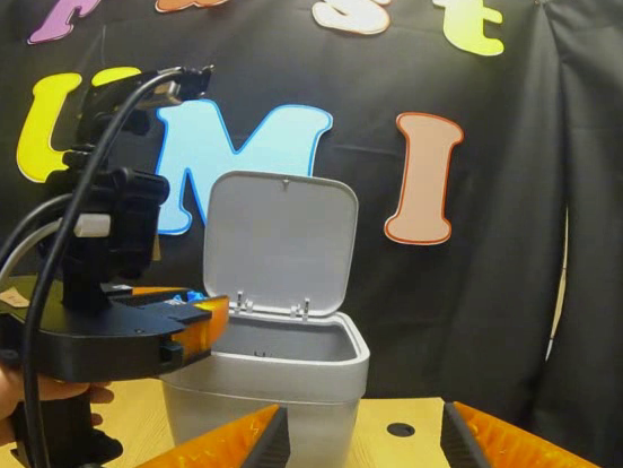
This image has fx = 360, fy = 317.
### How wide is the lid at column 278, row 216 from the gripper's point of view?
I'd say 19.9 centimeters.

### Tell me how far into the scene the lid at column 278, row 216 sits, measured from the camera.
It's 45.0 centimeters away.

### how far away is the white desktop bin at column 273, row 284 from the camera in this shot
47.2 centimeters from the camera.

